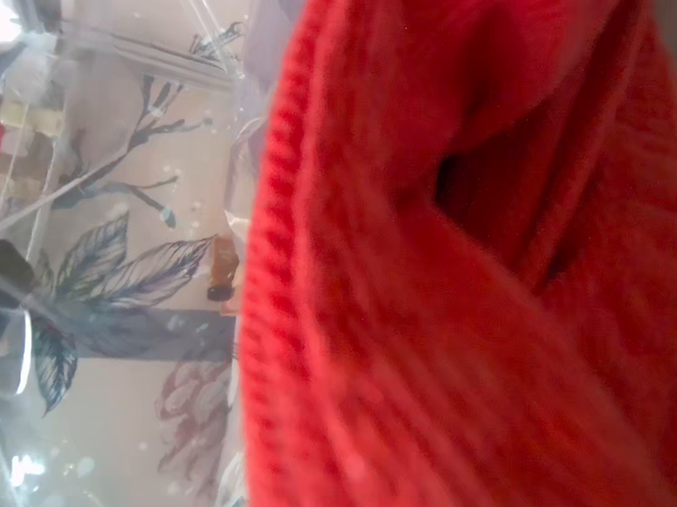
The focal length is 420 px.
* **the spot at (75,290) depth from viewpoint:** 0.72 m
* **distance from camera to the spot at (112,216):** 0.76 m
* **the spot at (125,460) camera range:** 0.71 m
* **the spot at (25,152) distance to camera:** 0.63 m
